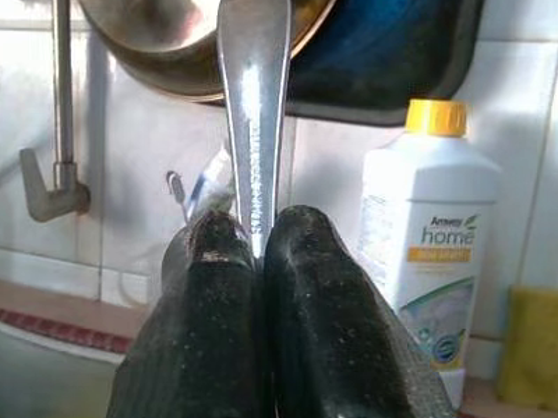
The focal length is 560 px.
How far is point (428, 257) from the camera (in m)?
0.378
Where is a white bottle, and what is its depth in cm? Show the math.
Position in the image: (431, 243)
Endpoints: (358, 236), (482, 259)
Size in pixels = √((482 − 358)² + (259 − 236)²) = 126 px
True size ≈ 8.5 cm
Depth = focal length × true size ÷ size in pixels = 560 × 8.5 ÷ 126 = 37.8 cm
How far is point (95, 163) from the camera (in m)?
0.568
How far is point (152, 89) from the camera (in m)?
0.530
